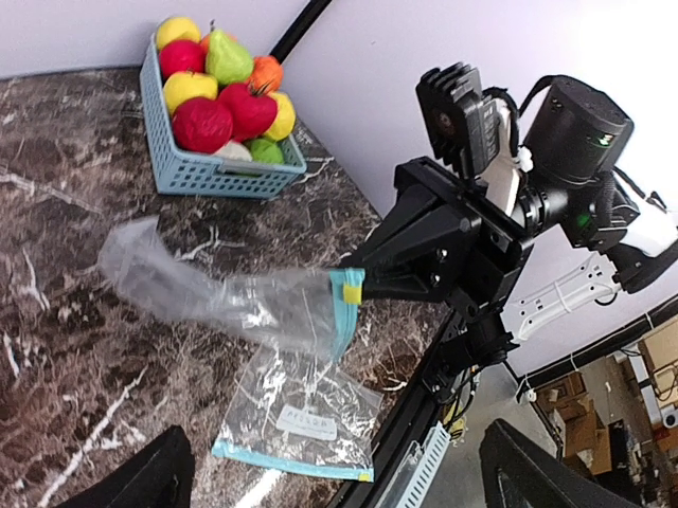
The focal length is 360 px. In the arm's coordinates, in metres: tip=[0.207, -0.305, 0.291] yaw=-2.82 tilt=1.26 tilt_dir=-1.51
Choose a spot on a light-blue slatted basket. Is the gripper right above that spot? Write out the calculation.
Light-blue slatted basket: pixel (224, 178)
Where the gripper would land: (150, 484)
Error right in the image: about -0.015 m (measured in the arm's xy plane; from this camera angle, the point appears right of the landing spot)
Error up in the image: about 0.362 m
Image right, in the arm's axes = (cos(yaw), sin(yaw)) = (cos(-2.82), sin(-2.82)) = (-0.949, -0.316)
Image up, in the arm's axes = (-sin(yaw), cos(yaw)) = (0.316, -0.949)
Move = error right * image right + error up * image up = -0.015 * (-0.949, -0.316) + 0.362 * (0.316, -0.949) = (0.129, -0.339) m
New position = tip + move = (0.207, -0.305) + (0.129, -0.339) = (0.336, -0.644) m
Length of the move = sqrt(0.129^2 + (-0.339)^2) = 0.363 m
Lined up (within 0.02 m)? 0.363 >= 0.02, so no
